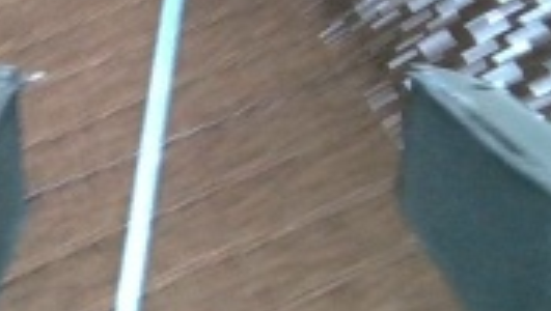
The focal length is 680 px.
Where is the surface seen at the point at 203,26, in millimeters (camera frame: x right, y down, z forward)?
(-33, -59, 304)

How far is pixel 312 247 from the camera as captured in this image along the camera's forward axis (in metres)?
0.262

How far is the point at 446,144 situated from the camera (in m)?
0.096

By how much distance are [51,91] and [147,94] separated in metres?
0.042

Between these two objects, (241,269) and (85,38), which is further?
(85,38)

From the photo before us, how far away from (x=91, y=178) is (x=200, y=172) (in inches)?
1.70

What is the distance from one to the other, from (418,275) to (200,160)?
0.089m

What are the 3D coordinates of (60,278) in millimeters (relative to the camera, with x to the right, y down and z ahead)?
(-78, 45, 242)

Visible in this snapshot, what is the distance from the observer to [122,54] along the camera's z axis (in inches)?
11.49

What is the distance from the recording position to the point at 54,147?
0.874 feet

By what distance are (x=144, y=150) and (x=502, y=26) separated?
0.450ft

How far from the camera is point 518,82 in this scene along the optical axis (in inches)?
8.66

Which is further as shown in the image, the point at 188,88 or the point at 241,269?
the point at 188,88

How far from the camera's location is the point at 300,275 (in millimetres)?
256

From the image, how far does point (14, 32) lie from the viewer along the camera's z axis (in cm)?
29.1

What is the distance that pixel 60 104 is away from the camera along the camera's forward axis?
27.6 centimetres

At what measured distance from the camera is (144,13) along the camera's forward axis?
0.304m

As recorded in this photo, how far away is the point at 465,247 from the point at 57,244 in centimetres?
18.7

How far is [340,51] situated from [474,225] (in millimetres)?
218

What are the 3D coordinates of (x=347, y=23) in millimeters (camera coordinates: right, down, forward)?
(29, -57, 294)
